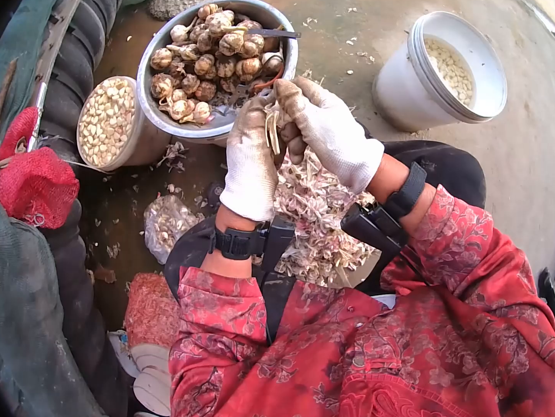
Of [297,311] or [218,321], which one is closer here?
[218,321]

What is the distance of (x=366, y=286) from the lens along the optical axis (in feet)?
1.401

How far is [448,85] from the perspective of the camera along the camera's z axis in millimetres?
512

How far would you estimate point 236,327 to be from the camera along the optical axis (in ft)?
0.882

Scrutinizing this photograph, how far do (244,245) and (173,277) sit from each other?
14.3 centimetres

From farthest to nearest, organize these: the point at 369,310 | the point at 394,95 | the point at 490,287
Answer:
the point at 394,95 > the point at 369,310 > the point at 490,287

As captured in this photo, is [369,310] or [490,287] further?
[369,310]

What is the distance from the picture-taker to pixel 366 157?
0.683ft

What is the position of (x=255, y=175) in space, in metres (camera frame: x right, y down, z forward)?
(-0.023, -0.033, 0.240)

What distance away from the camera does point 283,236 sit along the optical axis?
11.09 inches

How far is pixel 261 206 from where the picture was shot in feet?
0.838

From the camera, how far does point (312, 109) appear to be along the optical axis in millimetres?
215

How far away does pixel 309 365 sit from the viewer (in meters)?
0.200

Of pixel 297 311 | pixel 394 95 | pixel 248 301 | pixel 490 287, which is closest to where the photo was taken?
pixel 490 287

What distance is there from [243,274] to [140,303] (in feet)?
1.931

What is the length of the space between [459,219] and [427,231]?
39mm

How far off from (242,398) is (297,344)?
0.314 feet

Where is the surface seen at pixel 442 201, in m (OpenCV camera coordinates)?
(0.168, -0.008, 0.202)

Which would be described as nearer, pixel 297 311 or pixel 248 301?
pixel 248 301

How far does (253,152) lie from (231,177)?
3.8cm

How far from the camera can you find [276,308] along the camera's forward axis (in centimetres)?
35.8

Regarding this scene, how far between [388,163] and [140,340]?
79.7 centimetres

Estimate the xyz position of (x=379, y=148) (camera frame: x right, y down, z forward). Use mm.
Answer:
(99, -61, 215)
